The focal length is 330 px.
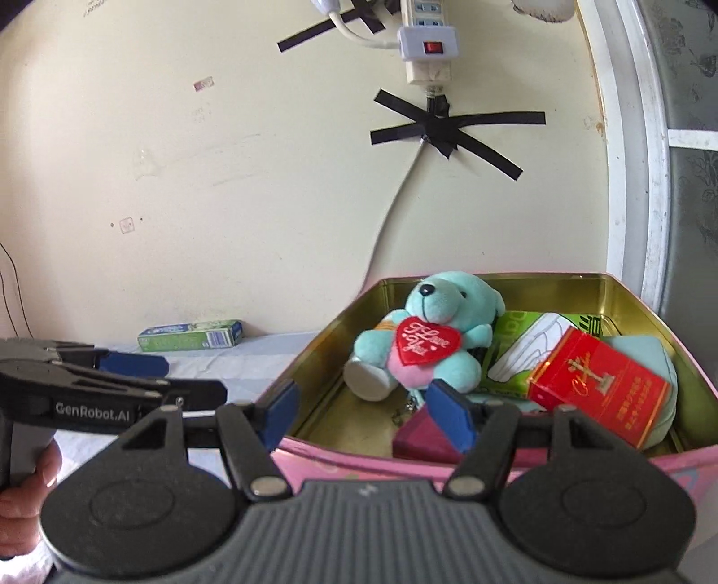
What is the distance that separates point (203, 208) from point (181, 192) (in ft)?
0.160

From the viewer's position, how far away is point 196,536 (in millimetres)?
39

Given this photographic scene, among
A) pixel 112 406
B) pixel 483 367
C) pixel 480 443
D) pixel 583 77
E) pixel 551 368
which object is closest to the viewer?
pixel 480 443

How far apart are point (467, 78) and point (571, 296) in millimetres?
300

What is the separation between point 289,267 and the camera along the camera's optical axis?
0.452 meters

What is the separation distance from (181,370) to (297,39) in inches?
18.69

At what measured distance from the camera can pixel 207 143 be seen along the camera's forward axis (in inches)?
15.26

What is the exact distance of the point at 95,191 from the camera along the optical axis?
416 mm

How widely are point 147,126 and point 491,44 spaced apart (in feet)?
1.669

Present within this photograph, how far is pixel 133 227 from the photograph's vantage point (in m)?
0.441

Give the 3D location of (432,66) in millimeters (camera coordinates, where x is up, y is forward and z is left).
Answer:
(280, 306, -75)

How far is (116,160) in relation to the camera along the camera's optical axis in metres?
0.395

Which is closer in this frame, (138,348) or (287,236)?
(287,236)

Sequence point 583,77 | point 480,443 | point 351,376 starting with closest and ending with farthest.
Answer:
1. point 480,443
2. point 351,376
3. point 583,77

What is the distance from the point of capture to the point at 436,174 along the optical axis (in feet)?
1.281

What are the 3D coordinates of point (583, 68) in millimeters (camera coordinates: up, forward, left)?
(341, 304, -306)

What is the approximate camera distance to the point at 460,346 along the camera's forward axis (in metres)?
0.222

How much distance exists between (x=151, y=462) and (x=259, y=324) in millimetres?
454

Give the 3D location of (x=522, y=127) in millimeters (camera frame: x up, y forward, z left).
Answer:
(236, 355, -202)

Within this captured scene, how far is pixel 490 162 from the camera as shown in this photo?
1.237ft

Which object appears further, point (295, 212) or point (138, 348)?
point (138, 348)

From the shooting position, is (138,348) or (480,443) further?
(138,348)

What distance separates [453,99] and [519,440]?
0.407m
